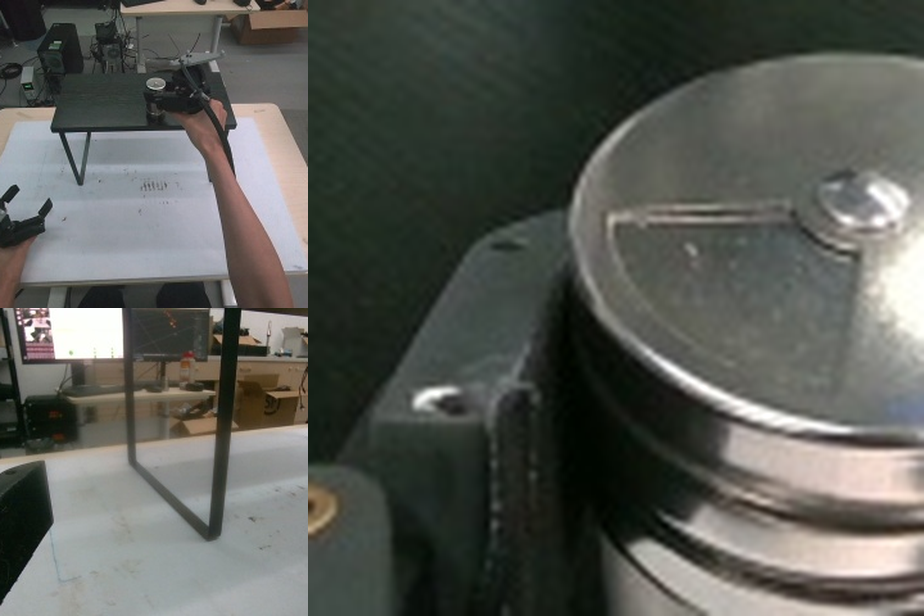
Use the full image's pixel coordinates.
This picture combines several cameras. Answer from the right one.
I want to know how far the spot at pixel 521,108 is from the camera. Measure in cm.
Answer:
23.0
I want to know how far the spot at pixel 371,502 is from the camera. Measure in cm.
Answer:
7.0
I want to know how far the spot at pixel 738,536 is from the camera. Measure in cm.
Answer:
7.1
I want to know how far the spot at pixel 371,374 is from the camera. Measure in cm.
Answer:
18.1
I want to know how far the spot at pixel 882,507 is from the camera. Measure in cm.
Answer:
6.6
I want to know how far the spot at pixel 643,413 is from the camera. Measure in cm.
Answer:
7.2
